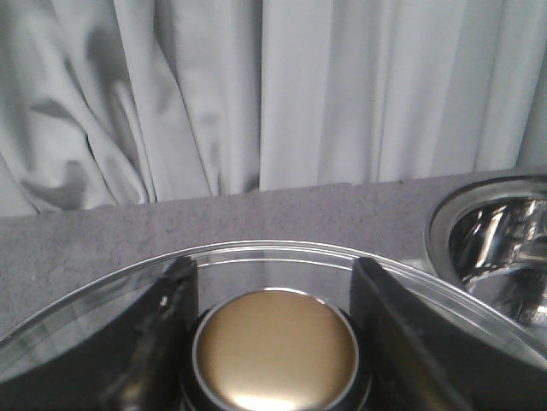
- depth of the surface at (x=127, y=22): 48.3 cm
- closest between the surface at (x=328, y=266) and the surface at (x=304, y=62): the surface at (x=328, y=266)
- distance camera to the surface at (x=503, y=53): 56.9 cm
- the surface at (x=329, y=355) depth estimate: 9.2 cm
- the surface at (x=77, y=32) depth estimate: 50.3 cm
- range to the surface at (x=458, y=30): 52.5 cm
